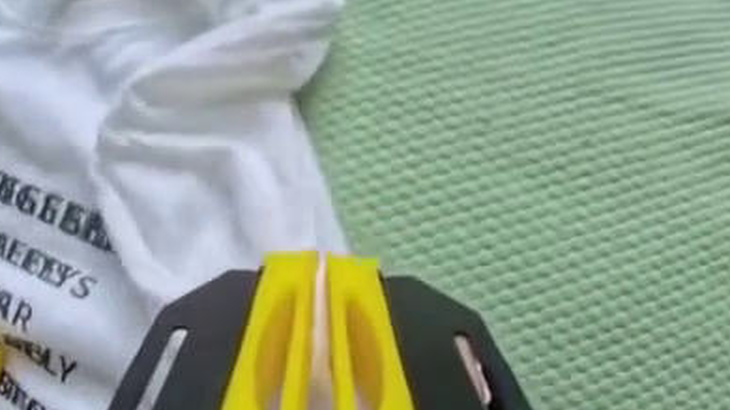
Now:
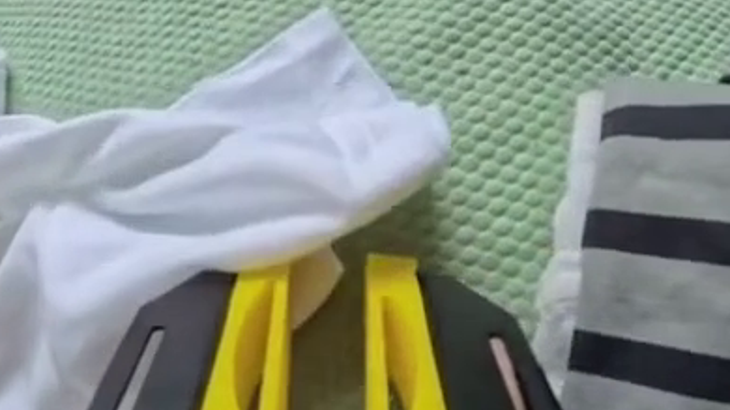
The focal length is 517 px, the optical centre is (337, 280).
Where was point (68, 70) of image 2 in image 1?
[466, 70]
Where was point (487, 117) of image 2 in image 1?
out of view
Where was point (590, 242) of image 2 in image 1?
out of view
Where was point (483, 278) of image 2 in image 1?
out of view
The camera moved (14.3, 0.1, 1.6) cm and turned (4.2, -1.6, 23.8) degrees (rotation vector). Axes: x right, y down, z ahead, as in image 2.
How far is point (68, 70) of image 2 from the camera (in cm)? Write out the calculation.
In image 1: (466, 70)
Lens distortion: too large to triangulate
Depth by eye ≈ 20.1 cm
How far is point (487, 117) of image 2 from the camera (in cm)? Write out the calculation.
In image 1: out of view, so can't triangulate
Depth by eye ≈ 17.2 cm
